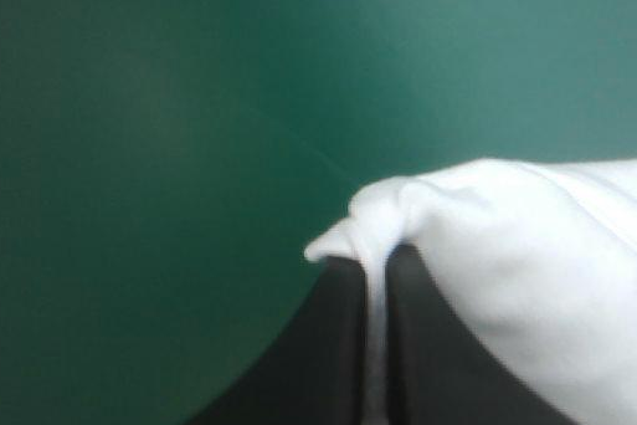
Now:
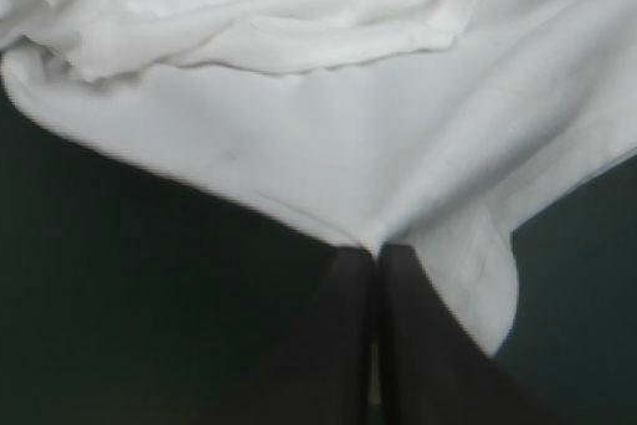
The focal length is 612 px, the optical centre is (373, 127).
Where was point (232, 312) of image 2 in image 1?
out of view
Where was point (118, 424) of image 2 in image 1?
out of view
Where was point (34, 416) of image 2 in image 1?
out of view
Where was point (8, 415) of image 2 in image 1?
out of view
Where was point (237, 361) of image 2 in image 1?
out of view
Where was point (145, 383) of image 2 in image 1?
out of view
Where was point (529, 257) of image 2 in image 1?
out of view
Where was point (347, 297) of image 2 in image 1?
on the gripper
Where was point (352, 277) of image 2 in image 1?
on the gripper
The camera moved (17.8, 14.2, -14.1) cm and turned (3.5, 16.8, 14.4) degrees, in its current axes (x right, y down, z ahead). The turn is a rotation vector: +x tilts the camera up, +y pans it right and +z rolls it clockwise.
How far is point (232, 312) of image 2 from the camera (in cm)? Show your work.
Same point in image 1: out of view, so can't triangulate
Estimated depth ≈ 33.9 cm
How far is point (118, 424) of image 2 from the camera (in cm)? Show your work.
Same point in image 1: out of view, so can't triangulate
Estimated depth ≈ 32.6 cm
